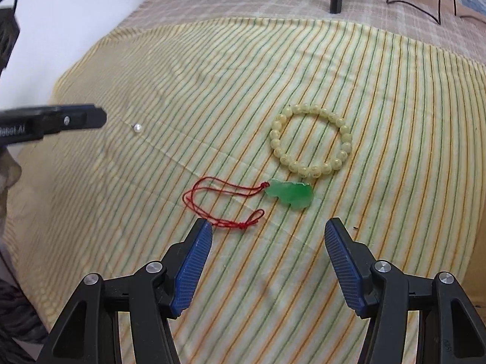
I'd like the real length of the green pendant, please. Answer in a sentence.
=> At full length, the green pendant measures close to 3.1 cm.
Can I get the width of the green pendant? Answer in a sentence.
=> Side to side, the width of the green pendant is about 1.6 cm.
